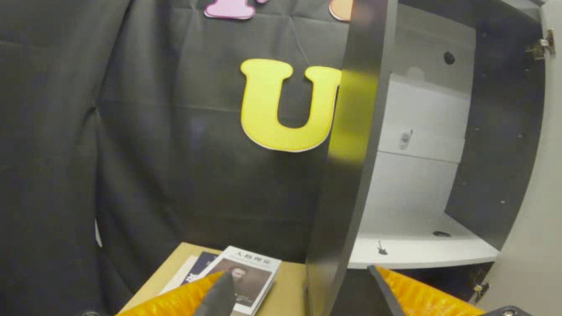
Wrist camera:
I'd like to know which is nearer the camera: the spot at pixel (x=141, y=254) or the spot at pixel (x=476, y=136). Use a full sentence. The nearer to the camera, of the spot at pixel (x=141, y=254) and the spot at pixel (x=476, y=136), is the spot at pixel (x=476, y=136).
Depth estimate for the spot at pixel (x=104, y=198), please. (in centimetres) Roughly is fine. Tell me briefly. The depth of the spot at pixel (x=104, y=198) is 84 centimetres.
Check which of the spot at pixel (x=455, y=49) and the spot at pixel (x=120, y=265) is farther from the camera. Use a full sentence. Of the spot at pixel (x=455, y=49) and the spot at pixel (x=120, y=265), the more distant from the viewpoint is the spot at pixel (x=120, y=265).
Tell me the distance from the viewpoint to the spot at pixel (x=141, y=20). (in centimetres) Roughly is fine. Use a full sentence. In camera coordinates, the spot at pixel (x=141, y=20) has a depth of 75 centimetres.
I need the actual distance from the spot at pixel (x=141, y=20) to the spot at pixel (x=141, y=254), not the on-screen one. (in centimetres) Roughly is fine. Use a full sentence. The distance of the spot at pixel (x=141, y=20) from the spot at pixel (x=141, y=254) is about 99 centimetres.
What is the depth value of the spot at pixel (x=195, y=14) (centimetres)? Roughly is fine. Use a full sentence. The spot at pixel (x=195, y=14) has a depth from the camera of 78 centimetres.
